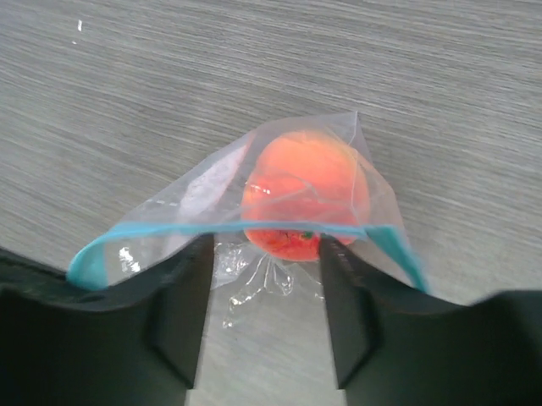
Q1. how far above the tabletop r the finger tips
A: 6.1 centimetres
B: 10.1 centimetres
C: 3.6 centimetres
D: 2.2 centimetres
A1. B

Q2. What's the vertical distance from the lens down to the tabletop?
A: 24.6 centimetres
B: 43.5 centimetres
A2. A

